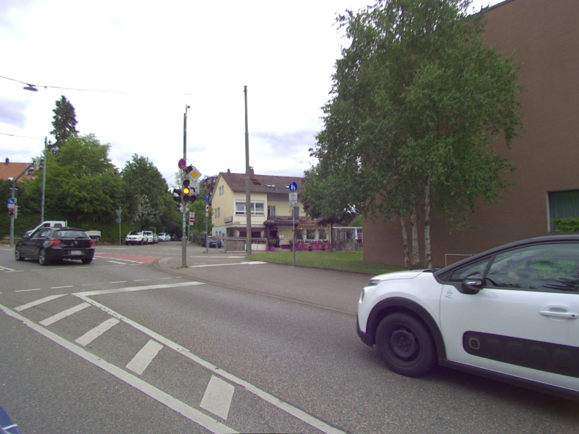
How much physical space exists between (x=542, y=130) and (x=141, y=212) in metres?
42.4

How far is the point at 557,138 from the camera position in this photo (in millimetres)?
13103

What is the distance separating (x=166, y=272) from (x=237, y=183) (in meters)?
35.7

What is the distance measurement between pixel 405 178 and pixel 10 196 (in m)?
34.4

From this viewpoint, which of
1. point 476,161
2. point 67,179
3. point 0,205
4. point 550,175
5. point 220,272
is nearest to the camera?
point 476,161

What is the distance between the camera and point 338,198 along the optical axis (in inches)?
447

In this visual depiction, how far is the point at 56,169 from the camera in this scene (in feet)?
115

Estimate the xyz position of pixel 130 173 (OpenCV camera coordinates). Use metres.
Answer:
(-20.85, -5.50, 45.87)

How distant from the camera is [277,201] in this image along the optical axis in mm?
48591

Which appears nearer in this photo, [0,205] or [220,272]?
[220,272]

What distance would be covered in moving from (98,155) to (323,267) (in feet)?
112

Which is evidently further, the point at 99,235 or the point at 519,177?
the point at 99,235

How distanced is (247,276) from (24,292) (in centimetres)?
587

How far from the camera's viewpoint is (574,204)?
1317 cm

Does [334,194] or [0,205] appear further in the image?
[0,205]

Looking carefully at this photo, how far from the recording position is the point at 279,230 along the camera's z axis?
48478mm

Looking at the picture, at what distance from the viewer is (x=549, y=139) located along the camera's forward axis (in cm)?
1325

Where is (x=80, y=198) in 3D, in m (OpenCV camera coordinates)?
(-19.99, -1.68, 33.29)

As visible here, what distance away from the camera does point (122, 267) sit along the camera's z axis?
1352 centimetres

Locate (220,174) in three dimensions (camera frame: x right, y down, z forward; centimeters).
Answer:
(-959, -569, 4948)

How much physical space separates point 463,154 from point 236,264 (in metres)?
9.28

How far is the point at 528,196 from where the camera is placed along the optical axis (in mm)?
13623

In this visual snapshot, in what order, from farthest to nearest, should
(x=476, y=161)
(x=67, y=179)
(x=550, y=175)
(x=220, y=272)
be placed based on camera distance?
(x=67, y=179) > (x=550, y=175) > (x=220, y=272) > (x=476, y=161)
